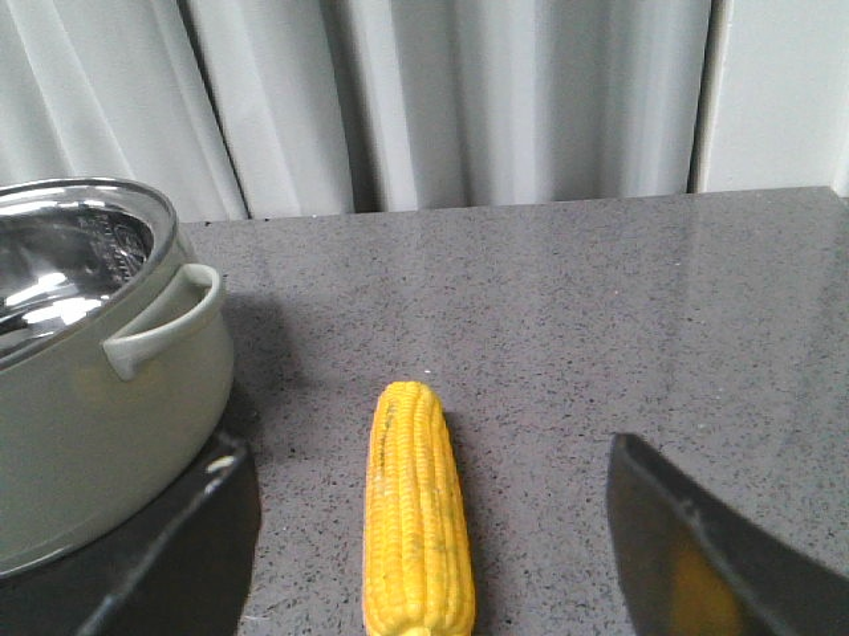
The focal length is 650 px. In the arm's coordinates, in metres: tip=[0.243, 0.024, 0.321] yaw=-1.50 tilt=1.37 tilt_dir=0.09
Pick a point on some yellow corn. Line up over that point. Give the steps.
Yellow corn: pixel (417, 563)
Where the gripper would land: below the image
Error right in the image ≈ -0.020 m
Error up in the image ≈ 0.093 m
Image right, in the arm's axes = (cos(yaw), sin(yaw)) = (cos(-1.50), sin(-1.50)) = (0.071, -0.997)
Image up, in the arm's axes = (-sin(yaw), cos(yaw)) = (0.997, 0.071)
Move = error right * image right + error up * image up = -0.020 * (0.071, -0.997) + 0.093 * (0.997, 0.071) = (0.091, 0.027) m
New position = tip + move = (0.243, 0.024) + (0.091, 0.027) = (0.334, 0.051) m
Length of the move = sqrt(0.091^2 + 0.027^2) = 0.095 m
Lined up already (within 0.02 m)? 0.095 >= 0.02, so no
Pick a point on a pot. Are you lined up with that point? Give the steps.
Pot: pixel (116, 347)
Where the gripper would land: below the image
Error right in the image ≈ -0.154 m
Error up in the image ≈ 0.171 m
Image right, in the arm's axes = (cos(yaw), sin(yaw)) = (cos(-1.50), sin(-1.50)) = (0.071, -0.997)
Image up, in the arm's axes = (-sin(yaw), cos(yaw)) = (0.997, 0.071)
Move = error right * image right + error up * image up = -0.154 * (0.071, -0.997) + 0.171 * (0.997, 0.071) = (0.160, 0.166) m
New position = tip + move = (0.243, 0.024) + (0.160, 0.166) = (0.403, 0.190) m
Length of the move = sqrt(0.160^2 + 0.166^2) = 0.231 m
Lined up (within 0.02 m)? 0.231 >= 0.02, so no
